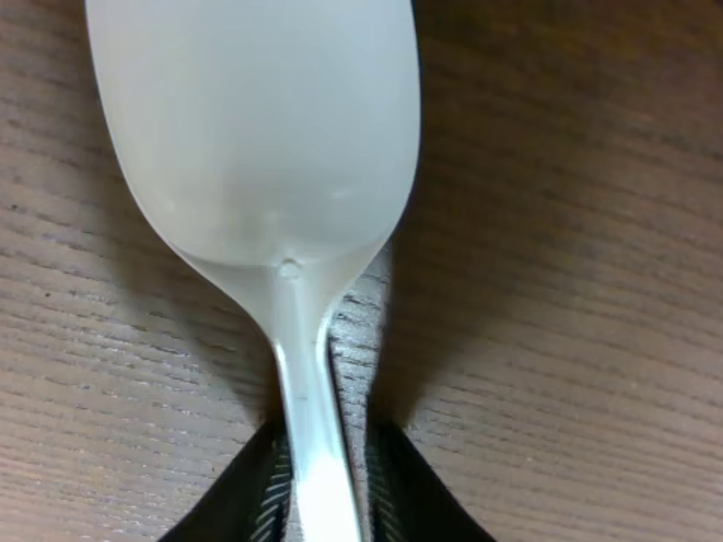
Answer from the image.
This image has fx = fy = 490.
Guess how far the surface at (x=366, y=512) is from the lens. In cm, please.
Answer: 10.6 cm
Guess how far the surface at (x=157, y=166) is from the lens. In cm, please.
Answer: 6.3 cm
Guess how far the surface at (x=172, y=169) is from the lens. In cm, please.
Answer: 6.3 cm
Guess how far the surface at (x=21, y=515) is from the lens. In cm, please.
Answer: 10.5 cm
